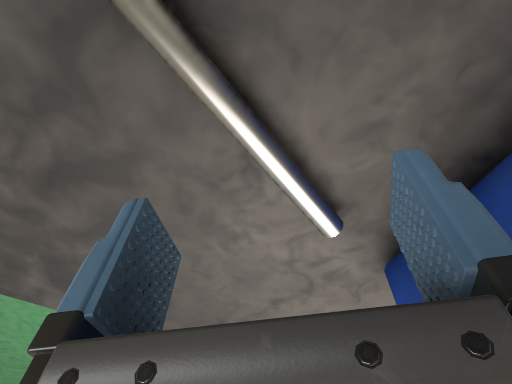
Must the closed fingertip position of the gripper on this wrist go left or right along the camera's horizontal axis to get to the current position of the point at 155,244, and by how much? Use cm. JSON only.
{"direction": "left", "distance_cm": 4.7}

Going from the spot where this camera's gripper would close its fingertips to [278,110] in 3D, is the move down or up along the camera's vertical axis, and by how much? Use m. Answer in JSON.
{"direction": "up", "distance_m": 0.066}

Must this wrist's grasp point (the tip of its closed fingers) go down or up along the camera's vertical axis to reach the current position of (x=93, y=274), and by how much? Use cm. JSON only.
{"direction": "down", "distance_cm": 1.8}

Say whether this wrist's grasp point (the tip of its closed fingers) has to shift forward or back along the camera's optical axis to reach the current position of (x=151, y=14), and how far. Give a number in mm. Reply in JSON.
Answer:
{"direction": "forward", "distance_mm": 33}

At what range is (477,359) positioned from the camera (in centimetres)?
5.1

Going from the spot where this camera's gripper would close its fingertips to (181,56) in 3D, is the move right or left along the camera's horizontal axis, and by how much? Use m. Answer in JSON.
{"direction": "left", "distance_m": 0.049}

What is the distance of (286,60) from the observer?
0.203 metres

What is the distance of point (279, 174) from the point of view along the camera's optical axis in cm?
22.9

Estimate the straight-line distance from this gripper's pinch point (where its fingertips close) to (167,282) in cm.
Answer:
5.2

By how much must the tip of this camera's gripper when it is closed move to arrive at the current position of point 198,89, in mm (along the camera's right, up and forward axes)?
(-41, 70, 59)

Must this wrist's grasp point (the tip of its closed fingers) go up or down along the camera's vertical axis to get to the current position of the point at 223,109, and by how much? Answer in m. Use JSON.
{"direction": "up", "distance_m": 0.060}

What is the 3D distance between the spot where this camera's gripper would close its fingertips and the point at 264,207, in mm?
151

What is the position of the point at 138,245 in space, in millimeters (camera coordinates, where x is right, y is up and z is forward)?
(-43, -20, 115)

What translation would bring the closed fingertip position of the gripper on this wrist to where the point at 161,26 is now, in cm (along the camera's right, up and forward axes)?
(-5.7, 9.6, 3.7)

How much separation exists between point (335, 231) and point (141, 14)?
20.8cm

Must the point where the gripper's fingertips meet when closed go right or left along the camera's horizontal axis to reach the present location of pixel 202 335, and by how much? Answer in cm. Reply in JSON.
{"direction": "left", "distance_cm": 1.8}

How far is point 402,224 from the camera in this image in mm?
113

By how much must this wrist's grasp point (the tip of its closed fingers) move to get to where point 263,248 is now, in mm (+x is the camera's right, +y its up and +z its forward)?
(1, -49, 185)
